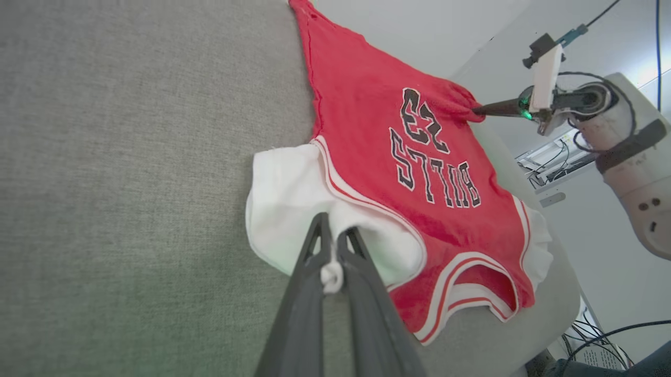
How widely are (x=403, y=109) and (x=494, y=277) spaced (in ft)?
0.708

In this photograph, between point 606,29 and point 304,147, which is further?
point 606,29

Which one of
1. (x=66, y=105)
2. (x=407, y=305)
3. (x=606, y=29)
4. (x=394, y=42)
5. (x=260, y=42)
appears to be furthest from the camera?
(x=606, y=29)

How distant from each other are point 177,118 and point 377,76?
0.236 m

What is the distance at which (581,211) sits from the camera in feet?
4.186

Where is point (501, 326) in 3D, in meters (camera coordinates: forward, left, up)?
(0.271, -0.180, -0.157)

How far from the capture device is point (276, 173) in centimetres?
16.1

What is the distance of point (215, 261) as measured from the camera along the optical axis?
5.49 inches

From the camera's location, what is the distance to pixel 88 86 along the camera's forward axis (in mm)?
143

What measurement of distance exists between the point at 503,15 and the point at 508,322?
720mm

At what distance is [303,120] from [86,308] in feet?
0.580

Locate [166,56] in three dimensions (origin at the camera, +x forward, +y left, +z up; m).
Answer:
(0.180, 0.119, 0.088)

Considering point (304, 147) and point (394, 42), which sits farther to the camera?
point (394, 42)

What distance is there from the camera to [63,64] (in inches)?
5.56

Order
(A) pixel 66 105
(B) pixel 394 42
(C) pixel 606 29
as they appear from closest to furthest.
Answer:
1. (A) pixel 66 105
2. (B) pixel 394 42
3. (C) pixel 606 29

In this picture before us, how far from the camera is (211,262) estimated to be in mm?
138

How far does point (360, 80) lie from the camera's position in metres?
0.291

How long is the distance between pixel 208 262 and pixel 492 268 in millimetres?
268

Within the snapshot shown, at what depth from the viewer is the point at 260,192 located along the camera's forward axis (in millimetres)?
151

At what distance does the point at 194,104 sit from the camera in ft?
0.568

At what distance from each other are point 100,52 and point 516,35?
0.955m

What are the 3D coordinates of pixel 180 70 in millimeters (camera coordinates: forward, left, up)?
(181, 109, 79)

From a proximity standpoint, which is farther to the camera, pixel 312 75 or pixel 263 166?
pixel 312 75
